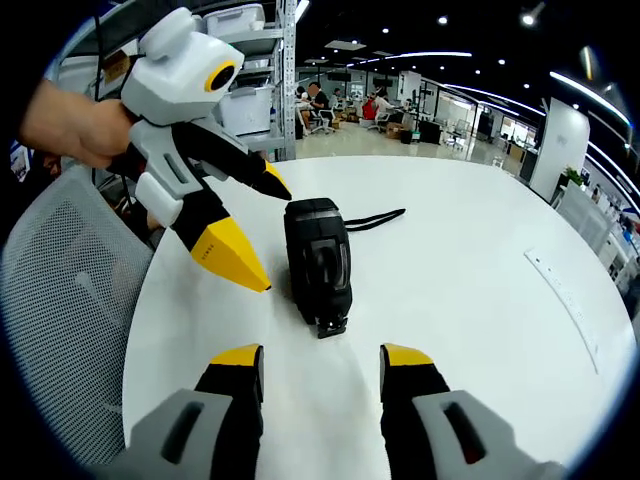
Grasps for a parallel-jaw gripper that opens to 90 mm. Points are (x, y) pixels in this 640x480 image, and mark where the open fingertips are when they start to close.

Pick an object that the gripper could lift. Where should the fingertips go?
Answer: [[278, 266], [361, 252]]

